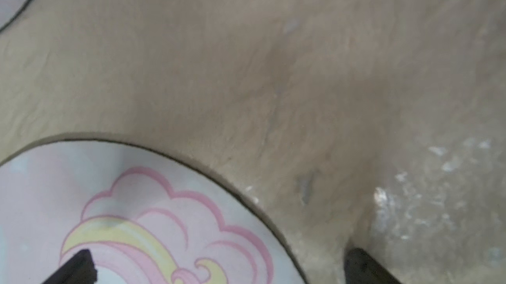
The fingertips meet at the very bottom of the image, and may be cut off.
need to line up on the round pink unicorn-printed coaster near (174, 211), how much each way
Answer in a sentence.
To face the round pink unicorn-printed coaster head-on, the hand should translate 19 mm to the left and 9 mm up.
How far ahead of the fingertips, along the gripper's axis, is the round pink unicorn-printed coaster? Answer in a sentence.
Along where the gripper points, the separation between its tips and the round pink unicorn-printed coaster is 18 mm.
